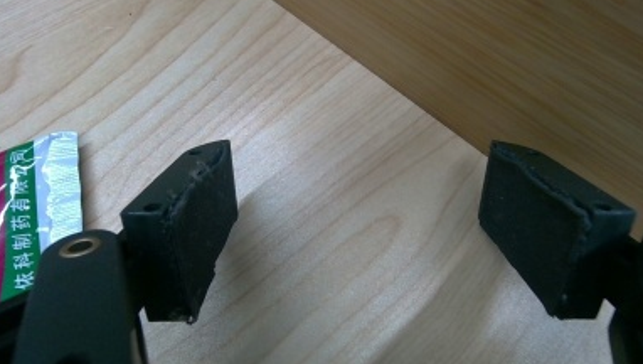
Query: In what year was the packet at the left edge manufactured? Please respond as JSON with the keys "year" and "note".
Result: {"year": null, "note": "The year of manufacture cannot be determined from the photo."}
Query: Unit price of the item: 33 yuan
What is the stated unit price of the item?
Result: The stated unit price of the item is 33 yuan.
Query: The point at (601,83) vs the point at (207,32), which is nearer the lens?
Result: The point at (601,83), I think.
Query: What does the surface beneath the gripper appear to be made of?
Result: The surface appears to be made of wood or a wood-effect laminate.
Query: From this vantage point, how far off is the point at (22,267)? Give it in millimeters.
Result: Estimated at 92 mm.
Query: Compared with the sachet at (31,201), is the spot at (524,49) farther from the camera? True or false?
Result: false
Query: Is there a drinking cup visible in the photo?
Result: No, there is not.
